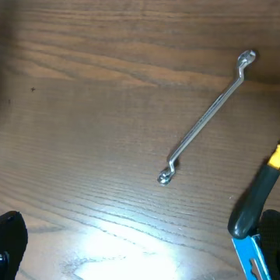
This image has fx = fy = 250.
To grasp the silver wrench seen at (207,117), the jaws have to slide right.
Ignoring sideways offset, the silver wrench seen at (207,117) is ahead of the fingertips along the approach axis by 0.183 metres.
